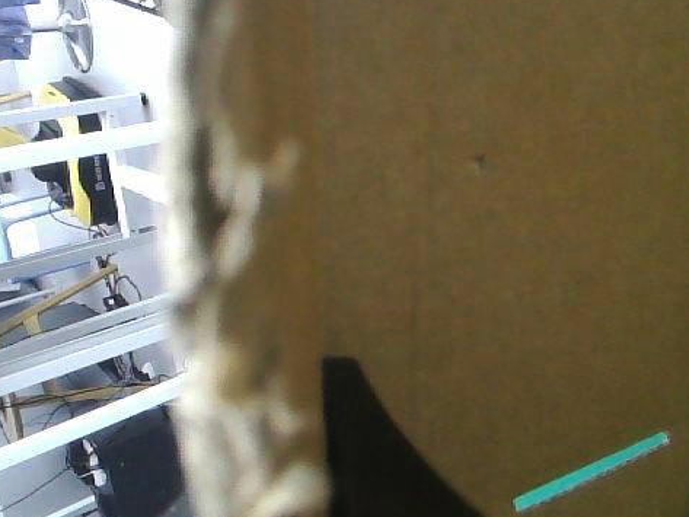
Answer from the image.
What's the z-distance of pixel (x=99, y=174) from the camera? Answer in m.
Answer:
It's 3.157 m away.
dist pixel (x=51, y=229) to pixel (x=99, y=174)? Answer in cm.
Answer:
Best guess: 62.0 cm.
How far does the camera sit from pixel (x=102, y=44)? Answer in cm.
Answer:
It's roughly 268.0 cm from the lens.
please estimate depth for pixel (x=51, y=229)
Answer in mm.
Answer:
The depth is 3582 mm.
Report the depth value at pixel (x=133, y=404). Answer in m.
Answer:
It's about 2.153 m away.
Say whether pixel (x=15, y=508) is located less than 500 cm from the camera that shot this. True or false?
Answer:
True
